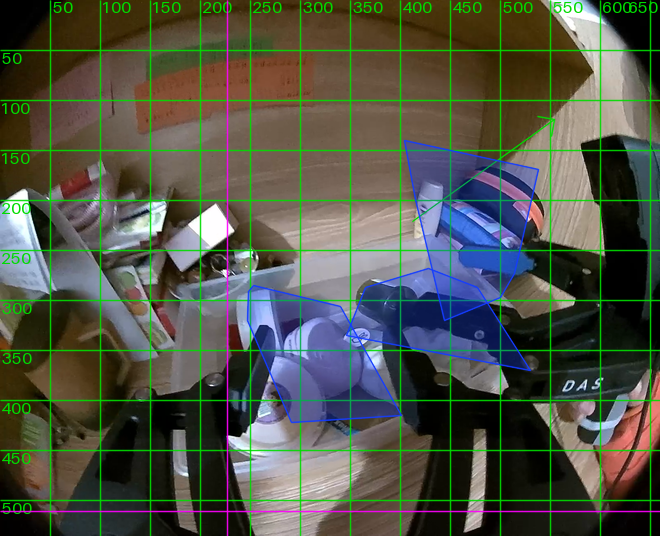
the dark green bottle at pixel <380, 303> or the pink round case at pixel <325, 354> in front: the pink round case
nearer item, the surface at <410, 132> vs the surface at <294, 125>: the surface at <294, 125>
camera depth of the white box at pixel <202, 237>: 22.3cm
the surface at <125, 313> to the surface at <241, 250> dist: 14.6cm
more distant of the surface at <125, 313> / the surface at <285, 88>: the surface at <285, 88>
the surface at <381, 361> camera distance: 16.9cm
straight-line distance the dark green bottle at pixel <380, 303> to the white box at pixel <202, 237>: 17.8cm
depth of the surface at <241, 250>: 27.1cm
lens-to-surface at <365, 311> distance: 24.1cm
